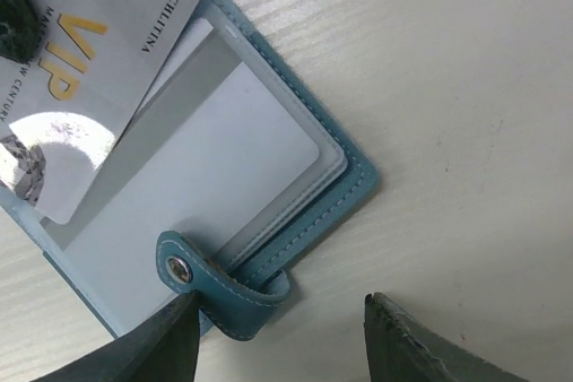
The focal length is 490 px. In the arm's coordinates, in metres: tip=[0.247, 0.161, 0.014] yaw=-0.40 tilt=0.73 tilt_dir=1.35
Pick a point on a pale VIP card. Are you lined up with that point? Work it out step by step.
Pale VIP card: pixel (29, 120)
Spot straight below the gripper: (280, 301)
Offset right in the image ≈ -0.079 m
Offset up in the image ≈ 0.055 m
Image right, in the arm's axes = (cos(yaw), sin(yaw)) = (cos(-0.40), sin(-0.40)) = (0.921, -0.389)
Image up, in the arm's axes = (-sin(yaw), cos(yaw)) = (0.389, 0.921)
Move = offset right · image right + offset up · image up = -0.079 · (0.921, -0.389) + 0.055 · (0.389, 0.921) = (-0.051, 0.081) m
Target = tip + move = (0.247, 0.161) + (-0.051, 0.081) = (0.196, 0.242) m
Distance to move = √((-0.051)² + 0.081²) = 0.096 m
Lined up (within 0.02 m)? 0.096 ≥ 0.02, so no
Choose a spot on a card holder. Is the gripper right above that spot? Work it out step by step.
Card holder: pixel (163, 206)
Spot straight below the gripper: (280, 301)
Offset right in the image ≈ -0.036 m
Offset up in the image ≈ 0.028 m
Image right, in the arm's axes = (cos(yaw), sin(yaw)) = (cos(-0.40), sin(-0.40)) = (0.921, -0.389)
Image up, in the arm's axes = (-sin(yaw), cos(yaw)) = (0.389, 0.921)
Move = offset right · image right + offset up · image up = -0.036 · (0.921, -0.389) + 0.028 · (0.389, 0.921) = (-0.022, 0.040) m
Target = tip + move = (0.247, 0.161) + (-0.022, 0.040) = (0.225, 0.201) m
Distance to move = √((-0.022)² + 0.040²) = 0.046 m
Lined up (within 0.02 m)? 0.046 ≥ 0.02, so no
